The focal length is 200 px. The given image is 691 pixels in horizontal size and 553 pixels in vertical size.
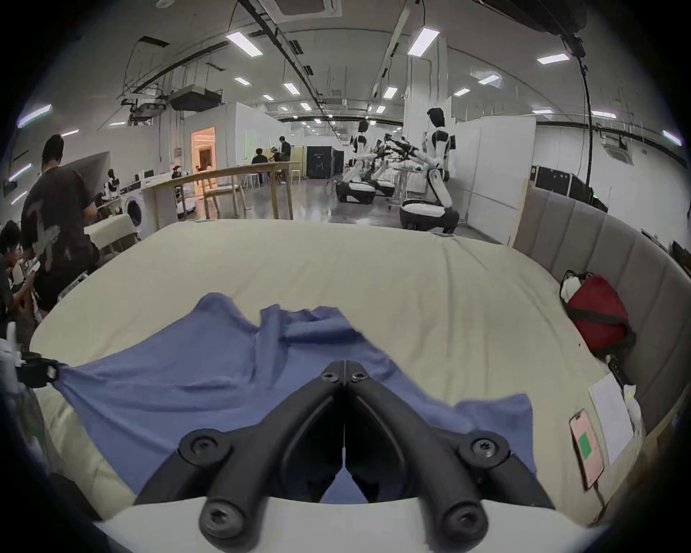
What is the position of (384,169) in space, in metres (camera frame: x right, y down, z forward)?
(0.888, -2.447, 4.201)

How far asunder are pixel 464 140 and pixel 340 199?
7.956 feet

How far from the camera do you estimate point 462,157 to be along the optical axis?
8.520ft

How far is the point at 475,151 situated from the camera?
2.252 metres

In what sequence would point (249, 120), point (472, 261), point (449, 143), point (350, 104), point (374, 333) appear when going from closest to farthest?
point (374, 333), point (472, 261), point (449, 143), point (249, 120), point (350, 104)

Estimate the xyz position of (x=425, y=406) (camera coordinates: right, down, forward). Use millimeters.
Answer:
(101, 164, 214)

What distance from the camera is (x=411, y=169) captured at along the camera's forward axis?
3.094m

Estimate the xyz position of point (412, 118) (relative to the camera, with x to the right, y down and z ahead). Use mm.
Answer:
(1766, -4200, 4168)

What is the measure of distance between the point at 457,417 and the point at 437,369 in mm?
92

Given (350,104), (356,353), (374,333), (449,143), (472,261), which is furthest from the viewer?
(350,104)

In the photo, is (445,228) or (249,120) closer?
(445,228)

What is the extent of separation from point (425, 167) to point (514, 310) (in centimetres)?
218.0

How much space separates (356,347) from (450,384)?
15.7 centimetres

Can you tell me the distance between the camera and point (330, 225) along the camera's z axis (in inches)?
34.54

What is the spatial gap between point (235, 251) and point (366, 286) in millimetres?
445

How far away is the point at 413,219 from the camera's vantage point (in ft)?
7.200

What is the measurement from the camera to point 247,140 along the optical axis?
5472 millimetres

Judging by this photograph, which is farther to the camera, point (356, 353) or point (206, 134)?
point (206, 134)

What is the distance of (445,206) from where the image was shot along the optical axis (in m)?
2.148

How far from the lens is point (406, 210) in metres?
2.227

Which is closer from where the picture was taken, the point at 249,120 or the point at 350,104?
the point at 249,120

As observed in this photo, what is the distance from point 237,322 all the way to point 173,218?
2.814 m

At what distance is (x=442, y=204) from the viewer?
2.161 meters
